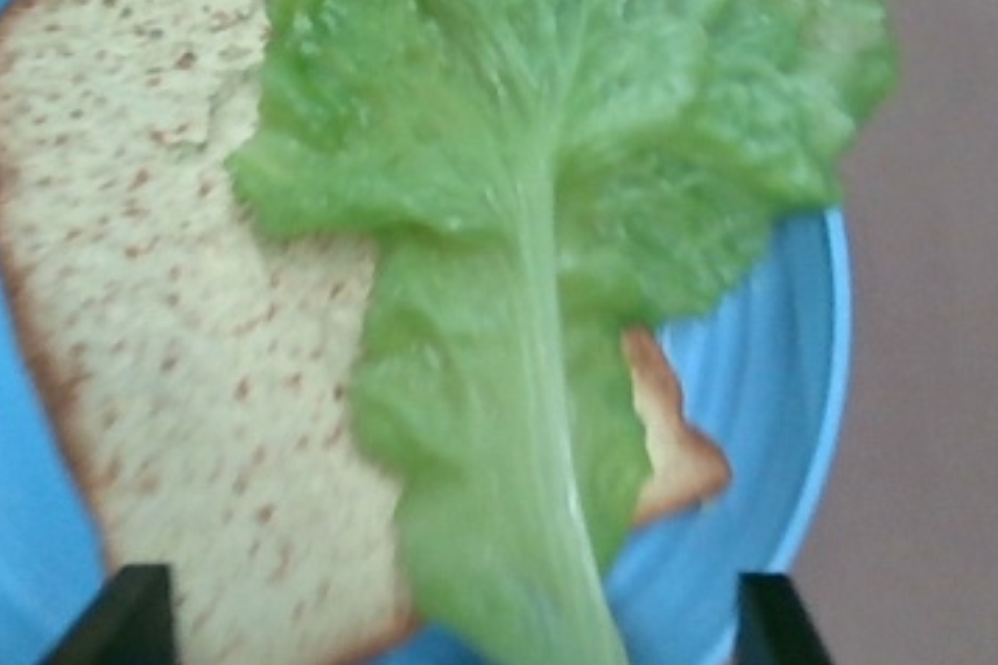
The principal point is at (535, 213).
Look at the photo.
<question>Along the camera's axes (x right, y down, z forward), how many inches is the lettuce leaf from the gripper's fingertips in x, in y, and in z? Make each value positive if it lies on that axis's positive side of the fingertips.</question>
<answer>(0.8, -3.5, 1.0)</answer>
